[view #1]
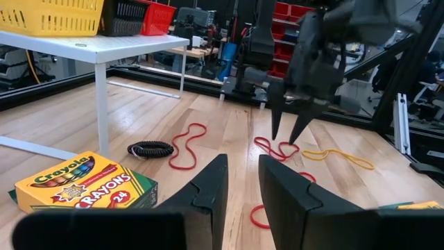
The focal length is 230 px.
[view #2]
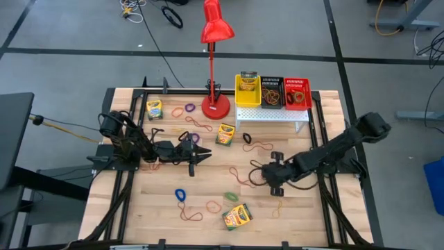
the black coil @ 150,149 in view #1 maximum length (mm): 60
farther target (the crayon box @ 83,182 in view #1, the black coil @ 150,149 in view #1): black coil
